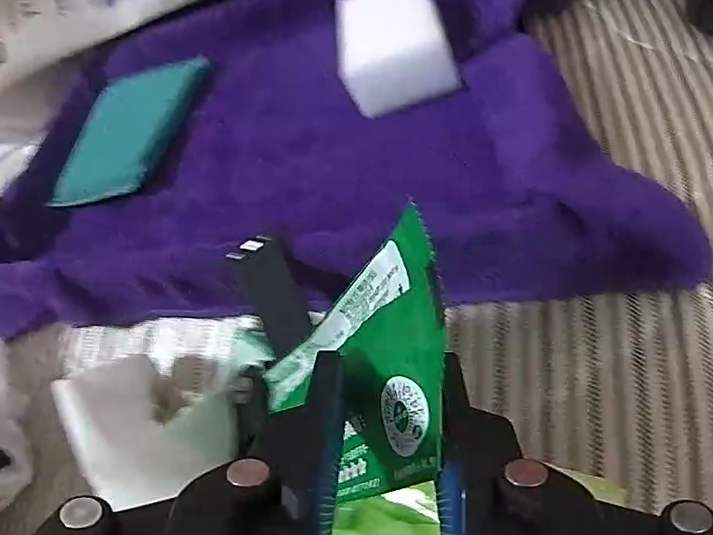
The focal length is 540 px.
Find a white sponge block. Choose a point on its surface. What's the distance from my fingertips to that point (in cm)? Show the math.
Where the fingertips would meet: pixel (391, 377), depth ≈ 12.9 cm
White sponge block: pixel (397, 57), depth ≈ 24.3 cm
Forward = object depth - fingertip depth = 24.3 - 12.9 = 11.4 cm
Right of the fingertips ≈ 0.4 cm
Down from the fingertips ≈ -11.5 cm
Straight-line distance = sqrt(forward^2 + right^2 + down^2) = sqrt(11.4^2 + 0.4^2 + (-11.5)^2) = 16.2 cm
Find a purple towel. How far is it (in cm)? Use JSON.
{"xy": [514, 189], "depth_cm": 17.8}
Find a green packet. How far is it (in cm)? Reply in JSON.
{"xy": [386, 320], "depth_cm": 10.6}
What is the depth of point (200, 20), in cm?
34.6
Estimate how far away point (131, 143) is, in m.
0.303
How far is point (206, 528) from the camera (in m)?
0.062
